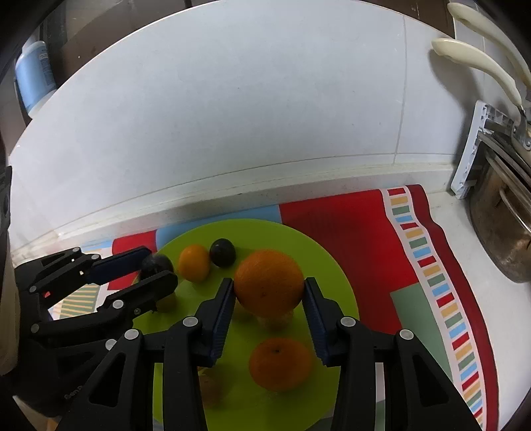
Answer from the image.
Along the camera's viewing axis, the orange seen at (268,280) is 0.100 m out.
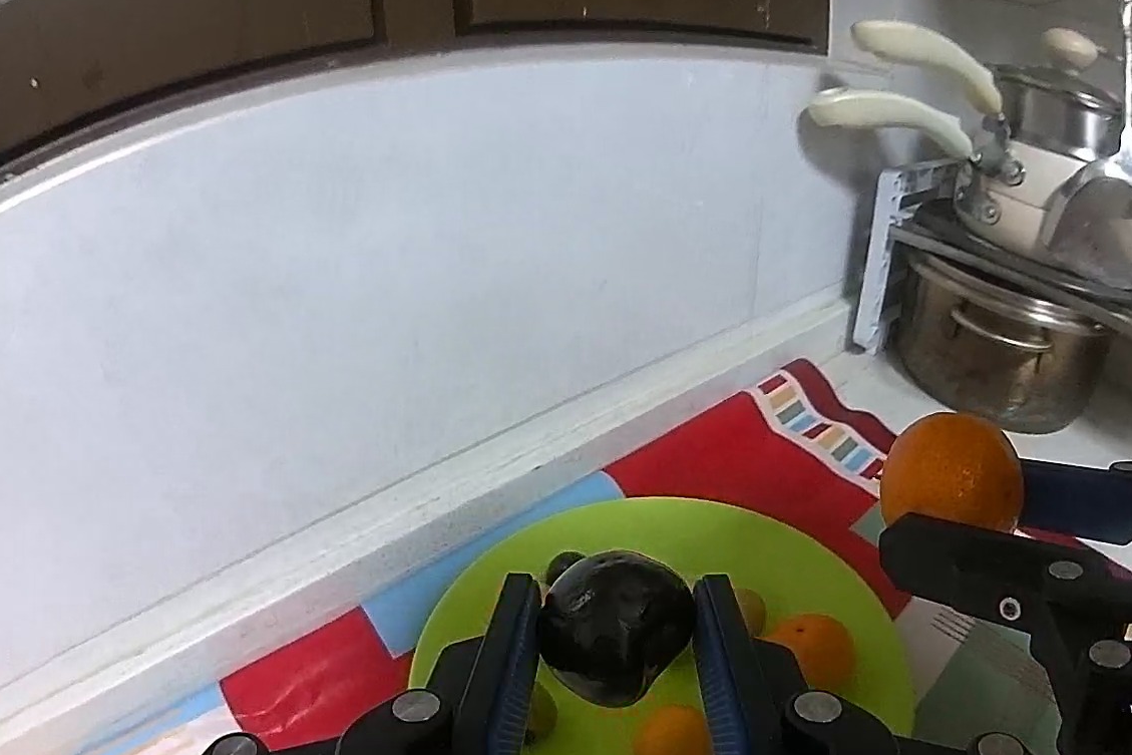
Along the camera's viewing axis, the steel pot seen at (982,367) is 0.407 m out.
